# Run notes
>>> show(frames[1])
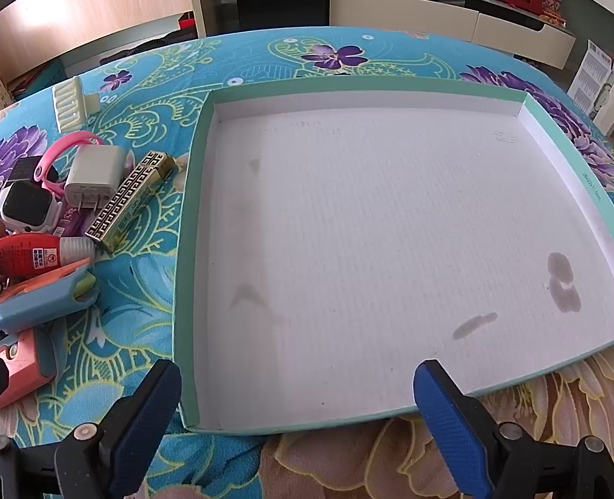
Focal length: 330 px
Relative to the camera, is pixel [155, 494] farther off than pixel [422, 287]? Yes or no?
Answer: No
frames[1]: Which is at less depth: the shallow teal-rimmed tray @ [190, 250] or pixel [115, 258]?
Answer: The shallow teal-rimmed tray @ [190, 250]
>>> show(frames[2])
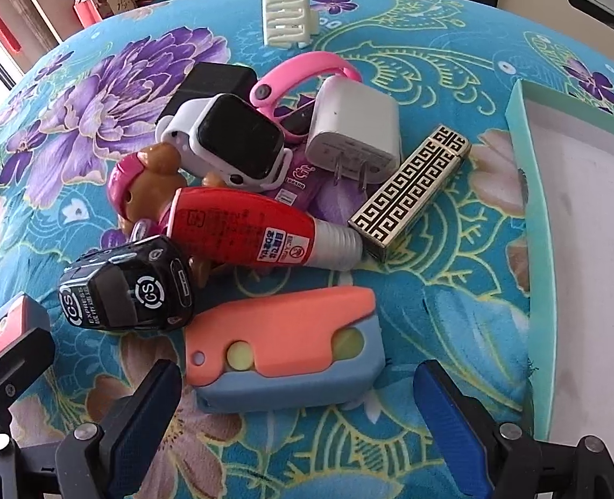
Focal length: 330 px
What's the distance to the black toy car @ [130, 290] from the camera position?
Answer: 0.095 m
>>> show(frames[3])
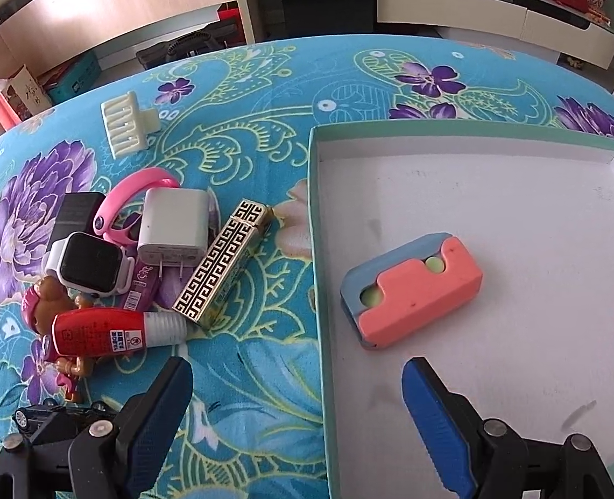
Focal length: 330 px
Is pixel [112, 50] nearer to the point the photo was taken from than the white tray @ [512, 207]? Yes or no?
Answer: No
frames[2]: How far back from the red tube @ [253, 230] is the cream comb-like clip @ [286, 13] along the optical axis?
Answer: 0.065 m
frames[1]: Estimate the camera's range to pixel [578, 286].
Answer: 0.165 m
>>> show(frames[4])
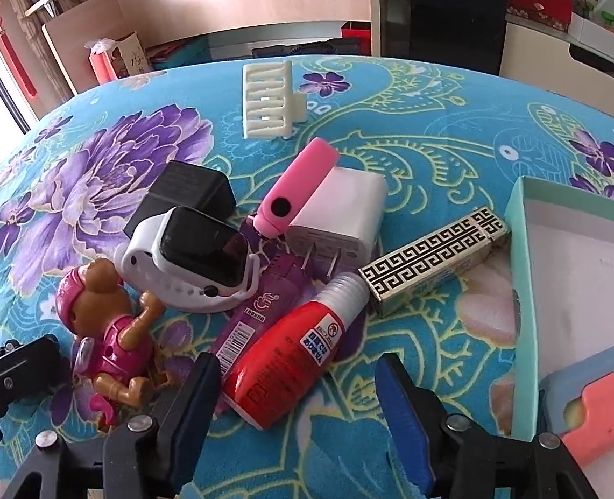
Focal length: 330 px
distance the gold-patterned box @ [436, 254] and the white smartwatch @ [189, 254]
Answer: 0.104 m
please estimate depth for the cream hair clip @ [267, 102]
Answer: 0.188 m
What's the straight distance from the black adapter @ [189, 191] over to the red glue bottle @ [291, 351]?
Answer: 0.099 m
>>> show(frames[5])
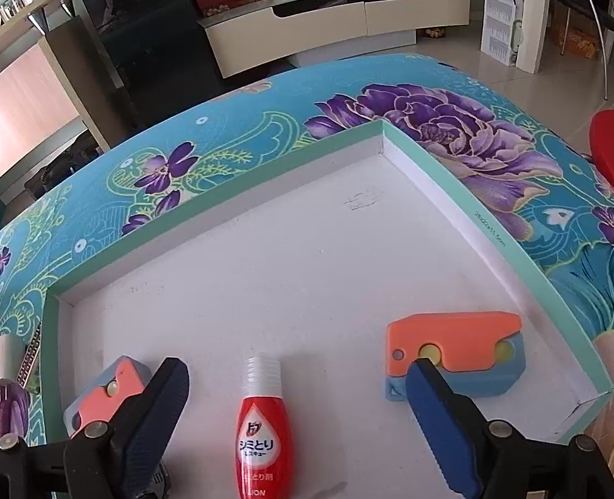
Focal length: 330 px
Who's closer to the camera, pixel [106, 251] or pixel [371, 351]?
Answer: Pixel [371, 351]
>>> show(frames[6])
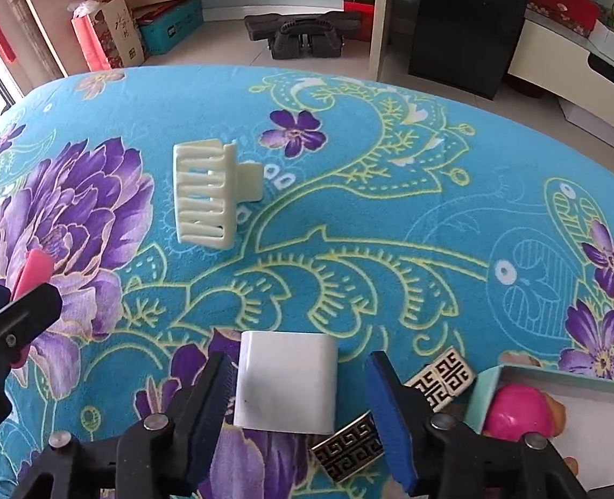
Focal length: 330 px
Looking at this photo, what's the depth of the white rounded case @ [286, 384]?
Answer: 0.124 m
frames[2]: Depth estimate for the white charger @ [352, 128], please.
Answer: 0.137 m
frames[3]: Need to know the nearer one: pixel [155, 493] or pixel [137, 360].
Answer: Pixel [155, 493]
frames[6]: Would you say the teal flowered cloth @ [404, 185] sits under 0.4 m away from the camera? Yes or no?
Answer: Yes
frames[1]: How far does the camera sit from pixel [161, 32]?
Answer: 1.226 m
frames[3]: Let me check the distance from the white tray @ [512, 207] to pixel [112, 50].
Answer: 1.834 m
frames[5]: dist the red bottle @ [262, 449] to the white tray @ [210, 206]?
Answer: 0.159 m
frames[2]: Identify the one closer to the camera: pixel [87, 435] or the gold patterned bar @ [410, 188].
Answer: Pixel [87, 435]
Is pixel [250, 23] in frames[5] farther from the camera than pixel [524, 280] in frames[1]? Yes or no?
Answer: Yes
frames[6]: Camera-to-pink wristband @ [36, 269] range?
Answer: 0.120 m
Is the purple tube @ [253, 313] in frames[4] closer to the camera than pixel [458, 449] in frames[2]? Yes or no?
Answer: No
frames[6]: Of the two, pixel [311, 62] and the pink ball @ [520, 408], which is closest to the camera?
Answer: The pink ball @ [520, 408]
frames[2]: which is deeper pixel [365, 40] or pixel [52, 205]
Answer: Pixel [365, 40]
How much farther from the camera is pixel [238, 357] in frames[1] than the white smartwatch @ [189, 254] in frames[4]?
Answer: 0.031 m
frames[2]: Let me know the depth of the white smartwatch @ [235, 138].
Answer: 0.129 m
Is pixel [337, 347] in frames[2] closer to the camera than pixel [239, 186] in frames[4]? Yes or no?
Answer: Yes
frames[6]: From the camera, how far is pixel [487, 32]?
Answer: 0.752 m
